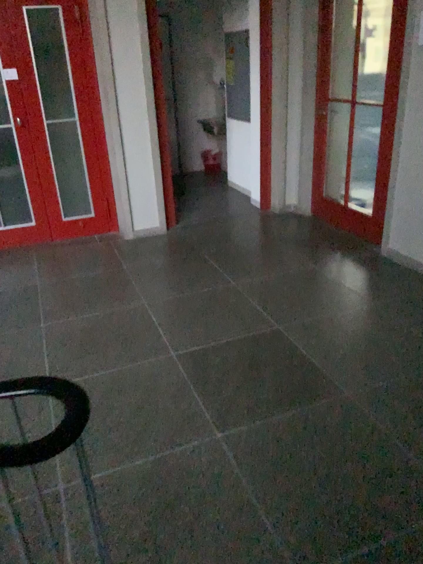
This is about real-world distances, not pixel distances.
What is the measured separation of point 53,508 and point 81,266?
2342 millimetres

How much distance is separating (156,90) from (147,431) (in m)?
3.13

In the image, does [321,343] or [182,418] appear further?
[321,343]

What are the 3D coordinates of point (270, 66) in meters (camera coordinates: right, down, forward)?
(0.58, -2.02, 4.55)

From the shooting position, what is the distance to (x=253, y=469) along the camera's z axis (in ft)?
6.21

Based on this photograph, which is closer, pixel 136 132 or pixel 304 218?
pixel 136 132

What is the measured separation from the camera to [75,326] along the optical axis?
2.99m

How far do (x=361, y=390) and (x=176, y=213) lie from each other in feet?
10.2

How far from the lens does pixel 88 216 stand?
4.53 m

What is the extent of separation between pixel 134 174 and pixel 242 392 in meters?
2.55

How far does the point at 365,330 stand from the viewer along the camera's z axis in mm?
2775

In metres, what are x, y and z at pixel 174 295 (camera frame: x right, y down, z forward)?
(-0.26, 0.14, 3.31)

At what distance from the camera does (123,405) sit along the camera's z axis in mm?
2279

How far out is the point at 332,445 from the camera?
6.51 feet

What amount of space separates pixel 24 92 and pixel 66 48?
0.51 metres

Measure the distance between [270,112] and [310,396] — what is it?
330 centimetres

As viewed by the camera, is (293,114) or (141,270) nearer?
(141,270)

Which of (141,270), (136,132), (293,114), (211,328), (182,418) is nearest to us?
(182,418)

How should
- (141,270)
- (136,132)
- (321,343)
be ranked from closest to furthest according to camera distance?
(321,343) → (141,270) → (136,132)

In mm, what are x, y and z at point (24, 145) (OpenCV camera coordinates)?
(-1609, -1127, 4074)

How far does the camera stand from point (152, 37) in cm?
402

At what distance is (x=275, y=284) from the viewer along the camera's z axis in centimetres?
340

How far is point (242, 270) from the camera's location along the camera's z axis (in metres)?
3.63
